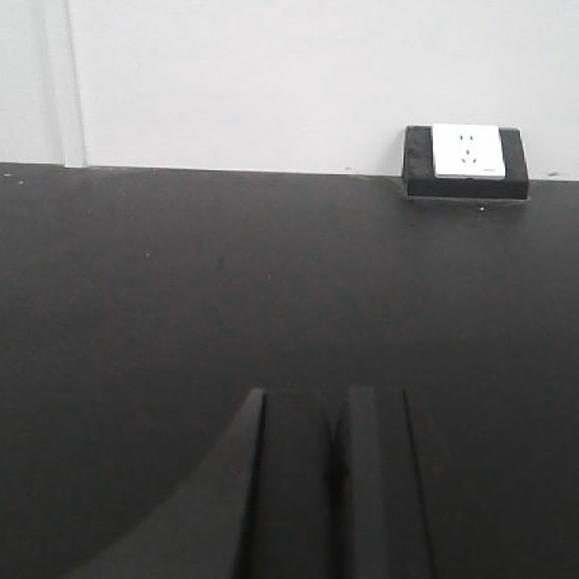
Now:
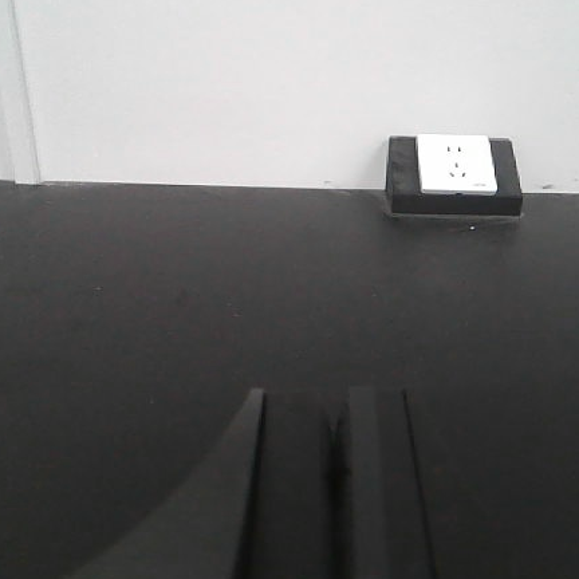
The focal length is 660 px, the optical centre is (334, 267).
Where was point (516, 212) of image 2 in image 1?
[523, 195]
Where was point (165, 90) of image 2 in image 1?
[201, 83]
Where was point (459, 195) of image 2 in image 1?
[470, 179]
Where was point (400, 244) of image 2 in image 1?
[414, 223]
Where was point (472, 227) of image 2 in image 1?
[482, 208]
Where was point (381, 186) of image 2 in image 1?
[398, 173]
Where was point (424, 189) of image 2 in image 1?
[437, 174]
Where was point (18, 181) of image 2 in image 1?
[67, 165]
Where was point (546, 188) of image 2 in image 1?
[551, 175]
